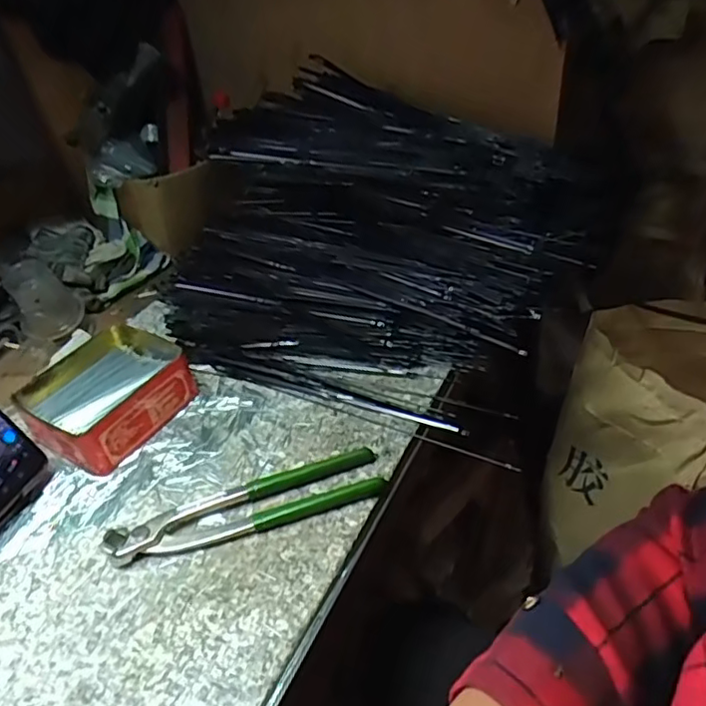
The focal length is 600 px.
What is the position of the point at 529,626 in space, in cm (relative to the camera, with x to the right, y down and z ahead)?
(9.2, 14.4, 31.6)

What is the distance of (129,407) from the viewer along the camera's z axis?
49.6cm

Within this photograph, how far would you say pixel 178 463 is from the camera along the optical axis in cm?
49.5

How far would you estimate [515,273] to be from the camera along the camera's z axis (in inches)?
22.11

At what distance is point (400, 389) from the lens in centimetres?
53.9

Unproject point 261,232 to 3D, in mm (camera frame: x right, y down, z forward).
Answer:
(-98, -129, 645)

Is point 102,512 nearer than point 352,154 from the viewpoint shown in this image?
Yes

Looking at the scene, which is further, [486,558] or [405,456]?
[486,558]

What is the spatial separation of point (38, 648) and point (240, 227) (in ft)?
1.405

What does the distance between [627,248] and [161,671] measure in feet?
3.131

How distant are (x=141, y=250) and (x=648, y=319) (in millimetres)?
657

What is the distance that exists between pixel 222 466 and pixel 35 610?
0.523 ft

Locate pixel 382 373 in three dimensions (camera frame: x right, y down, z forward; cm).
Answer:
(2.7, 1.9, 55.5)

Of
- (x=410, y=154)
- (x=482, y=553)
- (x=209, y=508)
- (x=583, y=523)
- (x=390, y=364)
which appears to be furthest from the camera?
(x=482, y=553)

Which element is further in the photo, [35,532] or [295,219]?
[295,219]

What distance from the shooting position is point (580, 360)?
2.338 ft

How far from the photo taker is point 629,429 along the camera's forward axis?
0.674 meters

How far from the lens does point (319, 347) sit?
58.0 centimetres

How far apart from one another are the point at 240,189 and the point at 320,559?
17.26 inches

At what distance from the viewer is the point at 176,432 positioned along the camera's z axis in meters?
0.525

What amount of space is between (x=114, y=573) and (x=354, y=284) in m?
0.320

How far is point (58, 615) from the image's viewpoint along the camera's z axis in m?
0.401

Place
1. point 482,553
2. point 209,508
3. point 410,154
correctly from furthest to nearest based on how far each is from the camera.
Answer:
point 482,553 → point 410,154 → point 209,508
